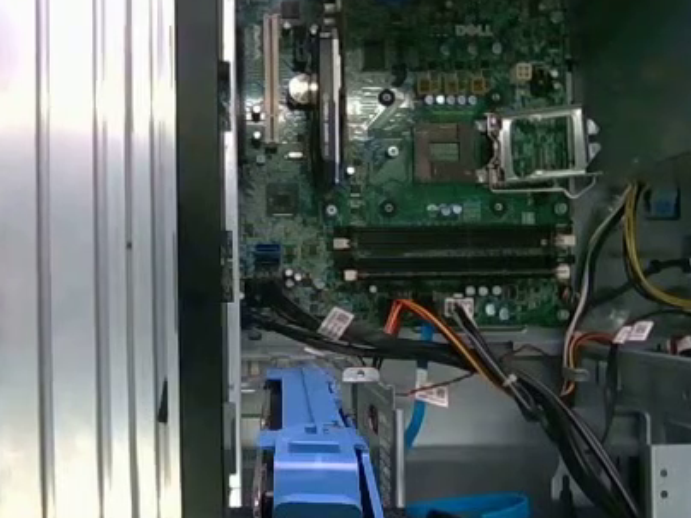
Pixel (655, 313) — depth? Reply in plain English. Maybe 16.8 in.
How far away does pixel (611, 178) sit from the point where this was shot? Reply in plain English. 17.7 in, roughly.
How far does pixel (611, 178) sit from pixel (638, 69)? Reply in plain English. The distance is about 2.7 in.
